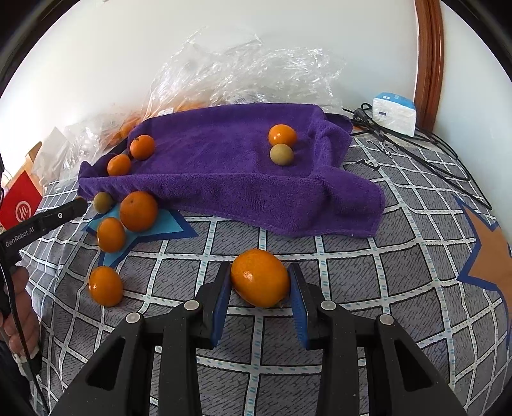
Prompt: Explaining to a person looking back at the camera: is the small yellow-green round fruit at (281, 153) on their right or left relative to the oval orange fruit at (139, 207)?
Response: left

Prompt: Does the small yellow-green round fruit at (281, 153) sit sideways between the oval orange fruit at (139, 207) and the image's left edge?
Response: no

